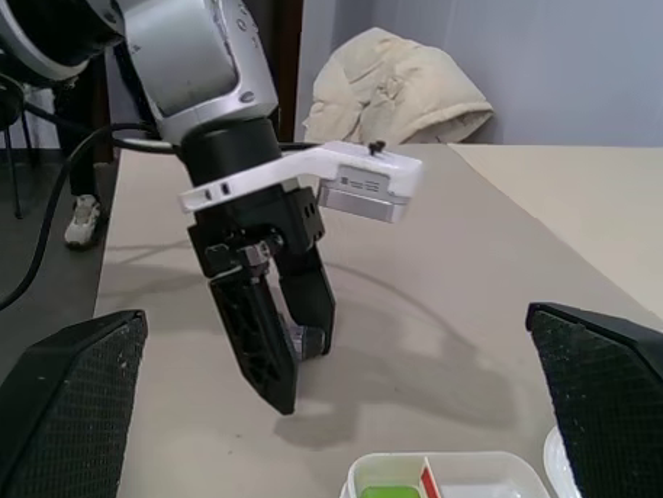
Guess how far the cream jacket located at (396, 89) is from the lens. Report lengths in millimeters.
about 1328 mm
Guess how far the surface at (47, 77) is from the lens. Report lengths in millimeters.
about 297 mm
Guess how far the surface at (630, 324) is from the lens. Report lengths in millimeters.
about 86 mm
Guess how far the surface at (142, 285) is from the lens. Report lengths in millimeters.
about 385 mm
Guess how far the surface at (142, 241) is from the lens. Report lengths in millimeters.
about 438 mm
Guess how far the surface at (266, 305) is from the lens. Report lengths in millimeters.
about 263 mm
